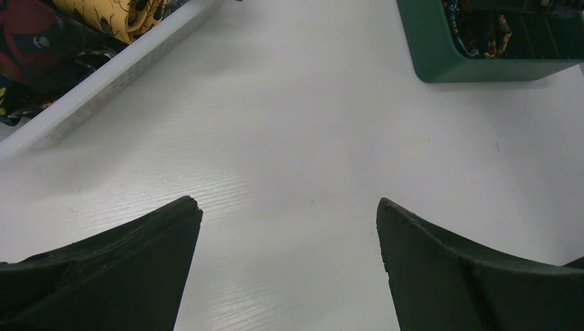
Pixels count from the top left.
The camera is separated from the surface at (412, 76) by 19 in.
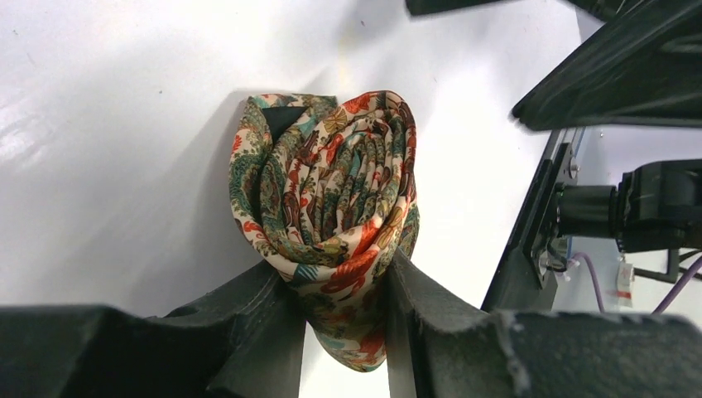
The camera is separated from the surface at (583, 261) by 22 in.
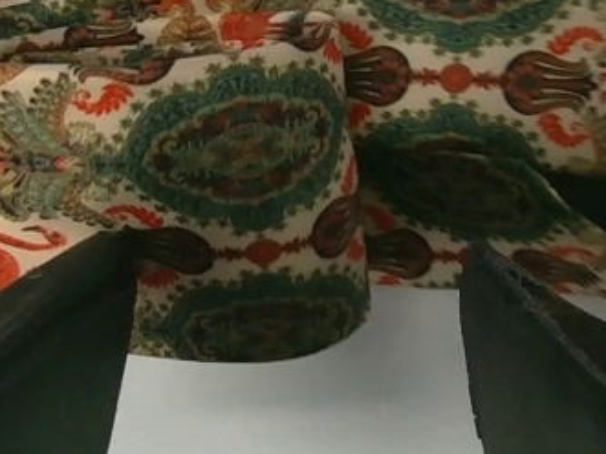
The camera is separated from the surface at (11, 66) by 5 in.
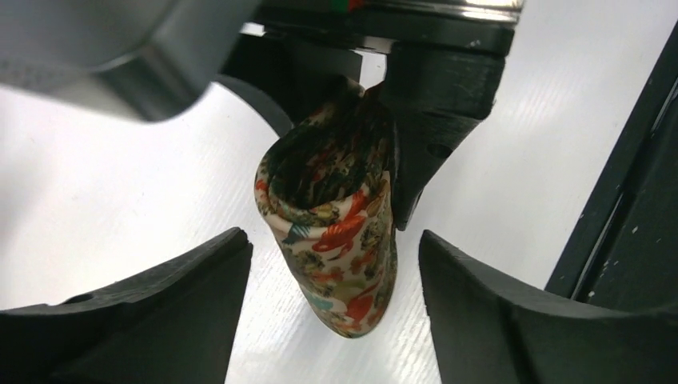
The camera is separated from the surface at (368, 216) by 4 in.
